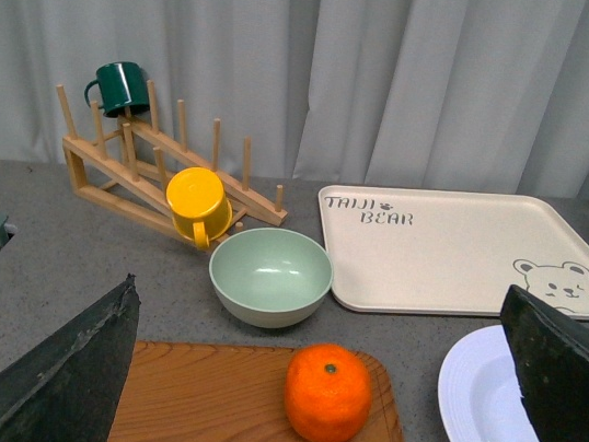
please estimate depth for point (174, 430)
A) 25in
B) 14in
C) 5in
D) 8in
B
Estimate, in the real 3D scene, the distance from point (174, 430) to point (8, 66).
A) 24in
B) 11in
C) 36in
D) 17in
A
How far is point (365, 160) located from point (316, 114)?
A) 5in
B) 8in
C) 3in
A
